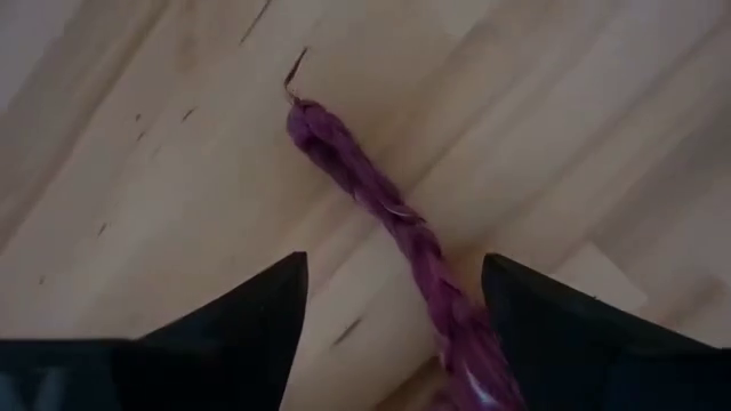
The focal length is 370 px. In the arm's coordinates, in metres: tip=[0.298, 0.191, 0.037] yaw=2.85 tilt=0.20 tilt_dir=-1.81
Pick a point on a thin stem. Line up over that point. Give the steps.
Thin stem: at (377, 206)
Going straight down, the gripper lands at: (394, 241)
Gap right in the image ≈ -0.007 m
Gap up in the image ≈ 0.015 m
Image right, in the arm's axes = (cos(yaw), sin(yaw)) = (cos(2.85), sin(2.85)) = (-0.958, 0.287)
Image up, in the arm's axes = (-sin(yaw), cos(yaw)) = (-0.287, -0.958)
Move = gap right × image right + gap up × image up = -0.007 × (-0.958, 0.287) + 0.015 × (-0.287, -0.958) = (0.002, -0.016) m
Target = tip + move = (0.298, 0.191) + (0.002, -0.016) = (0.300, 0.175) m
Distance to move = √(0.002² + (-0.016)²) = 0.016 m
Lined up before moving (within 0.02 m)? 0.016 < 0.02, so yes
